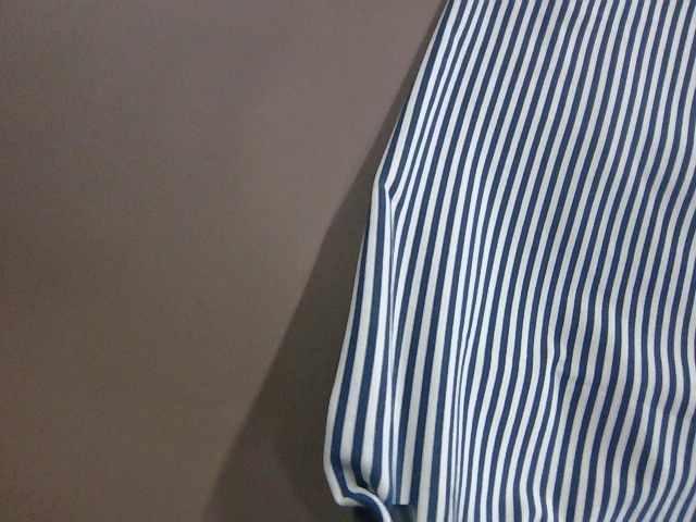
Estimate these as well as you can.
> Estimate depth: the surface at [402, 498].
20.4 centimeters.
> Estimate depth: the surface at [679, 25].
25.2 centimeters.
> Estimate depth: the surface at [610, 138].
24.2 centimeters.
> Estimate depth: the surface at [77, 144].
22.8 centimeters.
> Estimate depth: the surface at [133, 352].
21.5 centimeters.
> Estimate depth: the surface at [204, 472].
20.9 centimeters.
